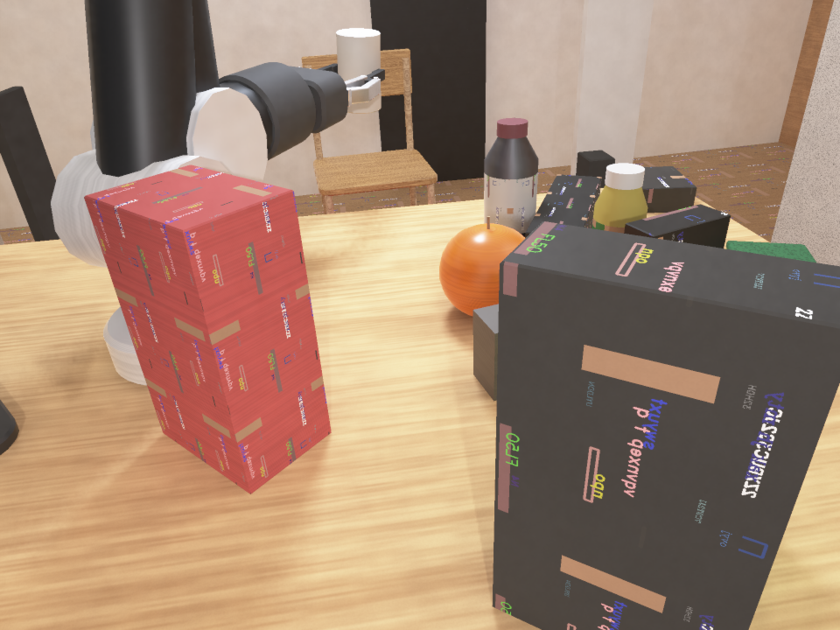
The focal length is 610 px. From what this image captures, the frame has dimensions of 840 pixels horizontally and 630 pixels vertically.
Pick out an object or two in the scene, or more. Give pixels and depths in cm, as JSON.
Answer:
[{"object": "bottle", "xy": [511, 177], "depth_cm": 59.3}]

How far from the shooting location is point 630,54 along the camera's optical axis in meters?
2.06

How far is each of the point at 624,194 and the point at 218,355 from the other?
0.35m

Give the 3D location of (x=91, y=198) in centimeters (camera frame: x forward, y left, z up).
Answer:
(31.5, 17.0, 6.0)

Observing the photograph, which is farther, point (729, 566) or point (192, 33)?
point (192, 33)

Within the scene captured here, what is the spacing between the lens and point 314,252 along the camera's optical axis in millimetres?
644

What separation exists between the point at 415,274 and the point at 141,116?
0.28 meters

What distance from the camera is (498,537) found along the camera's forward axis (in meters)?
0.26

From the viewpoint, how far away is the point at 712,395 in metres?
0.18

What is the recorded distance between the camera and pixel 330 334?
499 millimetres

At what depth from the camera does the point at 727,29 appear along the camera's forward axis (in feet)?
11.79

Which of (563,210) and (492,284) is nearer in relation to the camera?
(492,284)

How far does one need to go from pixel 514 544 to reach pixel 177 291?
19.6cm

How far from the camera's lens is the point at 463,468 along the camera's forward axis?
361mm

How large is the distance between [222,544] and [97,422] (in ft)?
0.51

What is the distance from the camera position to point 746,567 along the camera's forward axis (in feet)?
0.66

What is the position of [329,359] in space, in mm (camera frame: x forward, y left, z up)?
(468, 69, -34)

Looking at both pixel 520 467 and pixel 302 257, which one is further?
pixel 302 257
